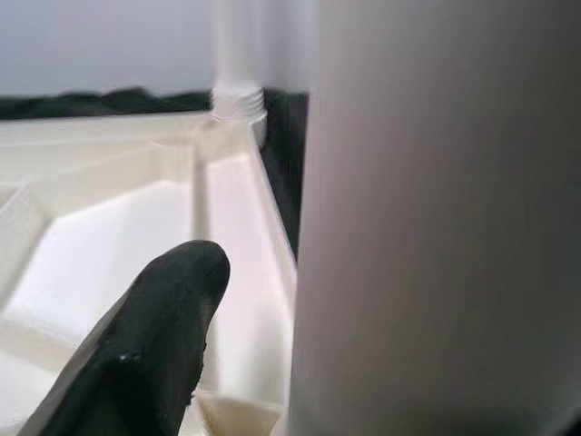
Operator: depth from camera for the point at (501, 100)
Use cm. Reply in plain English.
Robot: The point at (501, 100) has a depth from the camera of 4.2 cm.
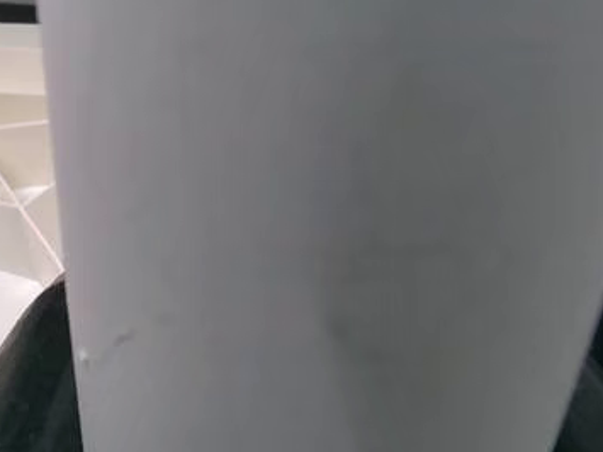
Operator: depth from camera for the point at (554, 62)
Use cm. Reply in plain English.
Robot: The point at (554, 62) has a depth from the camera of 5.0 cm.
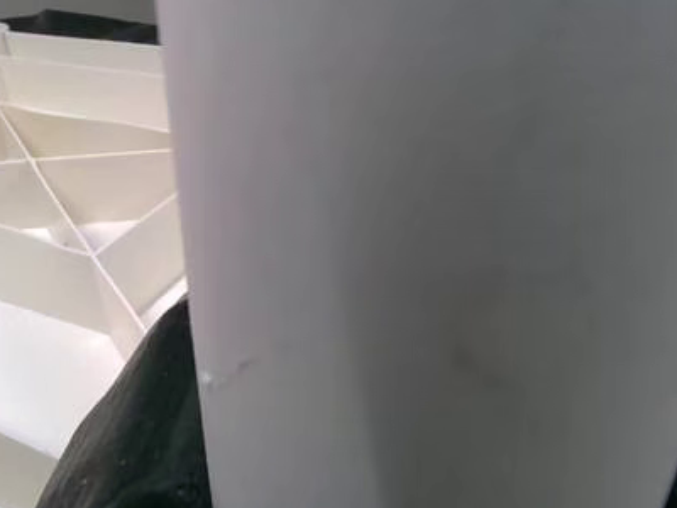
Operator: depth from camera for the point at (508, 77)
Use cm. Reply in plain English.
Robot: The point at (508, 77) has a depth from the camera of 4.5 cm.
